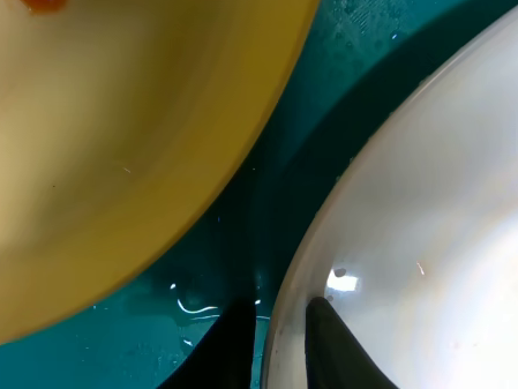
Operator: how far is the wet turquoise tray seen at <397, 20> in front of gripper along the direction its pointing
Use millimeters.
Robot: 12mm
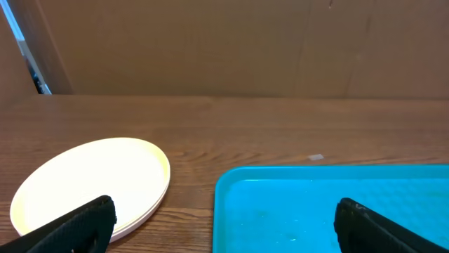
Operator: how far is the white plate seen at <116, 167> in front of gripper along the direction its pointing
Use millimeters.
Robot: 221mm
